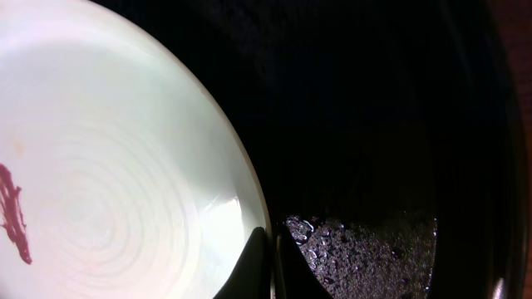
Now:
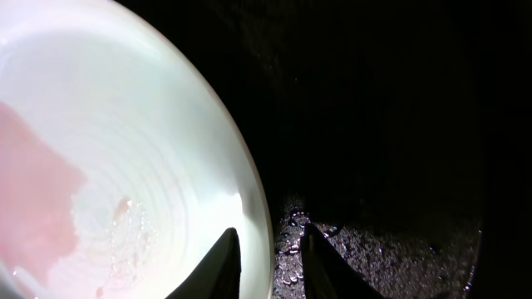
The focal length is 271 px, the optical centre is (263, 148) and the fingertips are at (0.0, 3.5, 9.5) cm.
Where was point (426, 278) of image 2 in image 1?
[390, 281]
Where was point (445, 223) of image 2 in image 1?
[404, 229]
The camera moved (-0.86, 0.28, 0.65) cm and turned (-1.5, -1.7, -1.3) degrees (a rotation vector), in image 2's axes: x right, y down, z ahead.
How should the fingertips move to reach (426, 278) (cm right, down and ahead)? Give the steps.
Match in image 1: (390, 281)
Lens distortion: small
Corrected for the turn = (390, 281) rotated by (1.5, 1.7, 1.3) degrees = (395, 277)
Disparity in x = 395 - 426 = -31 px
Pixels from centre = 395 - 263 = 132 px
Depth = (focal length * move right - pixels from centre * move ahead) / disparity = (271 * (-0.86) - 132 * 0.65) / (-31) = (-233.06 - 85.8) / (-31) = -318.86 / (-31) = 10.3 cm
Right of the camera = (x - centre x) * depth / focal length = (426 - 263) * 10.3 / 271 = 6.2 cm
Down from the camera = (y - centre y) * depth / focal length = (278 - 148) * 10.3 / 271 = 4.9 cm
Offset = (right, down, depth) - fingertips = (6.2, 4.9, 10.3) - (0.0, 3.5, 9.5) = (6.2, 1.4, 0.8) cm
Between the fingers? no
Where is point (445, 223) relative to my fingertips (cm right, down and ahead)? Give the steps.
Match in image 1: (404, 229)
Lens distortion: small
Corrected for the turn = (404, 229) rotated by (1.5, 1.7, 1.3) degrees = (411, 226)
Disparity in x = 411 - 445 = -34 px
Pixels from centre = 411 - 263 = 148 px
Depth = (focal length * move right - pixels from centre * move ahead) / disparity = (271 * (-0.86) - 148 * 0.65) / (-34) = (-233.06 - 96.2) / (-34) = -329.26 / (-34) = 9.7 cm
Right of the camera = (x - centre x) * depth / focal length = (445 - 263) * 9.7 / 271 = 6.5 cm
Down from the camera = (y - centre y) * depth / focal length = (223 - 148) * 9.7 / 271 = 2.7 cm
Offset = (right, down, depth) - fingertips = (6.5, 2.7, 9.7) - (0.0, 3.5, 9.5) = (6.5, -0.8, 0.2) cm
Between the fingers? no
